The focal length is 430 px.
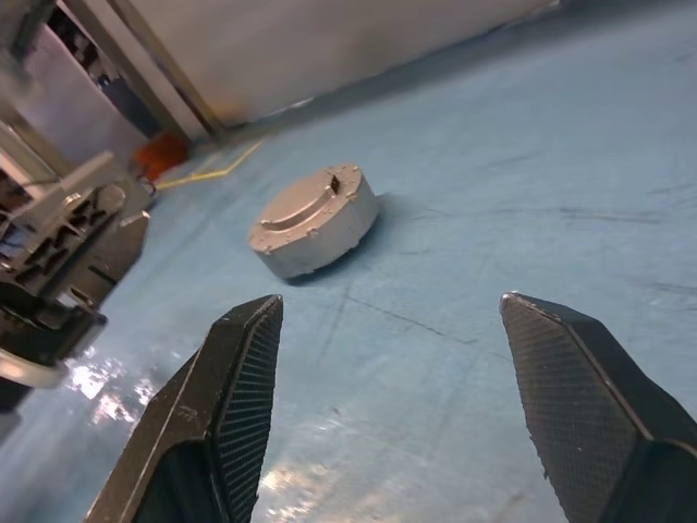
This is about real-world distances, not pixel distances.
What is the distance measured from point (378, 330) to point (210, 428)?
164 mm

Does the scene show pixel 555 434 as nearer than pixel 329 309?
Yes

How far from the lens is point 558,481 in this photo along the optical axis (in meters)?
0.08

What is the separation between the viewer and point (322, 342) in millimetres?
237

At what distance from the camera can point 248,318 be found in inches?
3.29

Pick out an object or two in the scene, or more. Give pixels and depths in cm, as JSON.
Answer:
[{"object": "lid", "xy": [296, 206], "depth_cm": 28.6}]

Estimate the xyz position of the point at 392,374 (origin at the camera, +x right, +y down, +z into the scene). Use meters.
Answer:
(0.022, 0.051, 0.195)

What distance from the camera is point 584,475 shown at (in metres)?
0.07

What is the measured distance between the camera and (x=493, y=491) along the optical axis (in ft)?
0.45

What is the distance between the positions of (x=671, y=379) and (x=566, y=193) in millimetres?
113

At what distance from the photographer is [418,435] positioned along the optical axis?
0.17 m

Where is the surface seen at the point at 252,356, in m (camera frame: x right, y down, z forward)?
(-0.016, 0.017, 0.078)

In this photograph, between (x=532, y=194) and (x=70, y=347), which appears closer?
(x=70, y=347)

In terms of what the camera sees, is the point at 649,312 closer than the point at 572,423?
No

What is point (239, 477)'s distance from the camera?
7.0cm

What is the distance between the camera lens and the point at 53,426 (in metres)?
0.34

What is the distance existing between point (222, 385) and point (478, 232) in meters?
0.19

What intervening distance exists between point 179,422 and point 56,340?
0.16m
